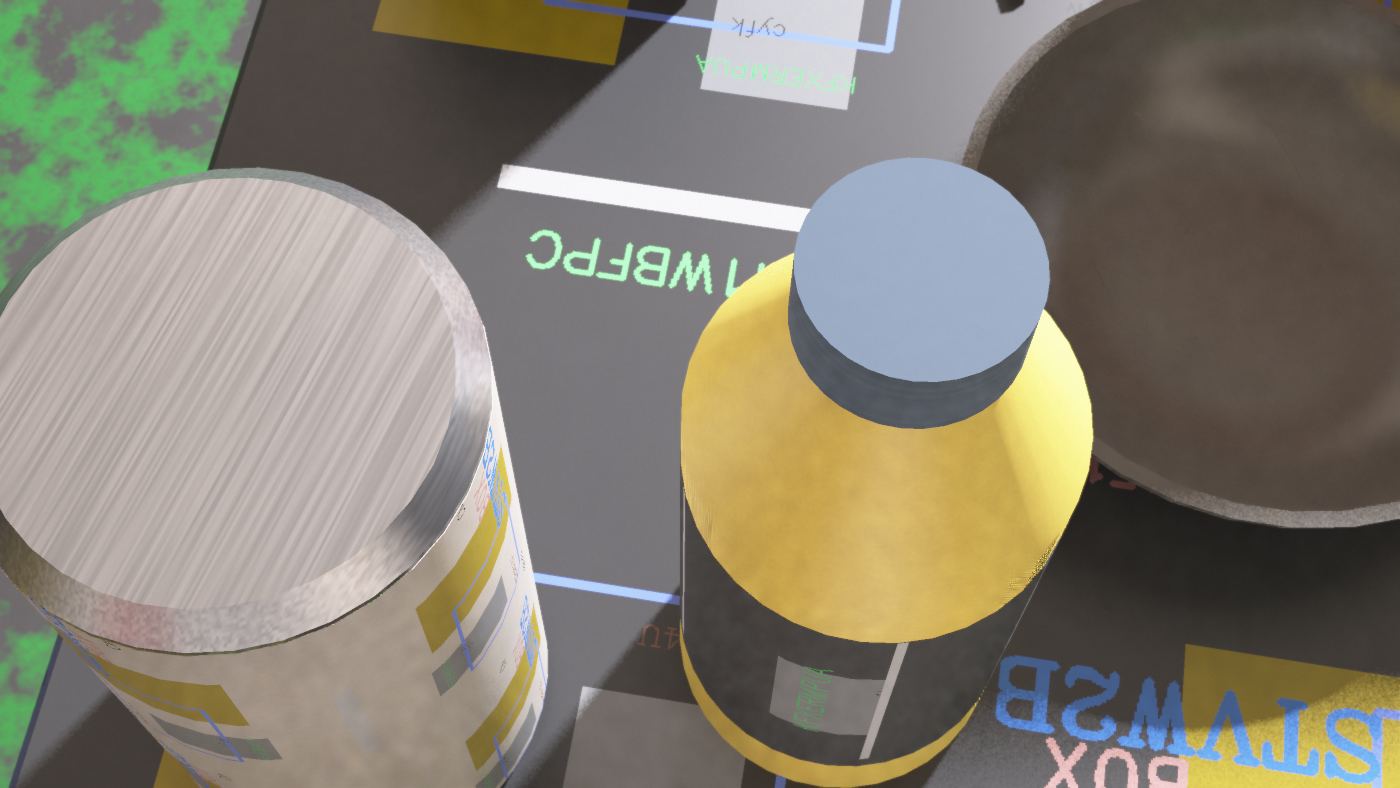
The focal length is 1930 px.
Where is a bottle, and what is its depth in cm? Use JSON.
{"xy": [874, 474], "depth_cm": 23.8}
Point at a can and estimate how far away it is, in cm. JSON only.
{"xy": [272, 486], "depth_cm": 22.8}
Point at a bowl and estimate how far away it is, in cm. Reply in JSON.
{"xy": [1222, 244], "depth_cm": 38.0}
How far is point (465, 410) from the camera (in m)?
0.234
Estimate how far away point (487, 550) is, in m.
0.254
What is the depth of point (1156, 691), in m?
0.345
